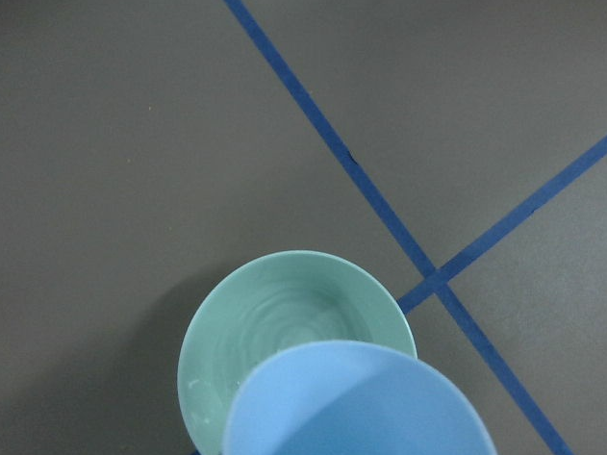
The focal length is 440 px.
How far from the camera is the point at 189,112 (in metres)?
0.292

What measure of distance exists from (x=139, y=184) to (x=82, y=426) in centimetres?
14.5

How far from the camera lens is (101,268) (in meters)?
0.269

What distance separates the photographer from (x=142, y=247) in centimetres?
27.3

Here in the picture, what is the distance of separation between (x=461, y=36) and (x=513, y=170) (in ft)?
0.344

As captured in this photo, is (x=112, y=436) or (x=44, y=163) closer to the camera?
(x=112, y=436)

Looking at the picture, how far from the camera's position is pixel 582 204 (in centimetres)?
30.0

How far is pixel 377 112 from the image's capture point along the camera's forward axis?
0.992 ft

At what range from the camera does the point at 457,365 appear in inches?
10.74

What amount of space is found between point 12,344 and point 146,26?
0.719 ft

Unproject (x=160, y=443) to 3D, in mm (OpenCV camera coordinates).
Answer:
(-81, 123, 252)

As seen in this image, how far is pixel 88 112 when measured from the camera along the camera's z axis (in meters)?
0.287

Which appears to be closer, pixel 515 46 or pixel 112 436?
pixel 112 436

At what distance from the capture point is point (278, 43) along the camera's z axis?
0.307 metres

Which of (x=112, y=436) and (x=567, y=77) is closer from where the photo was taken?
(x=112, y=436)

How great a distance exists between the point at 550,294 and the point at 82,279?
0.293 m

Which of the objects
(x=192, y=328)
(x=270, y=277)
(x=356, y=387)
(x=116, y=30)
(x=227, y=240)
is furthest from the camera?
(x=116, y=30)

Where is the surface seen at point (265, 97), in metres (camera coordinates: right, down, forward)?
(-0.025, -0.087, 0.298)

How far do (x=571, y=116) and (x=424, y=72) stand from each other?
0.109 meters

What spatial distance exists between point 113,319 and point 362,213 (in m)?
0.165

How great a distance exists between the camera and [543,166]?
303 millimetres

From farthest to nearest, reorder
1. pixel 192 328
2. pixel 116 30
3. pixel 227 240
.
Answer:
pixel 116 30, pixel 227 240, pixel 192 328

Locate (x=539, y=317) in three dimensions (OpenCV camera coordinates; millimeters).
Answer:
(150, 58, 282)
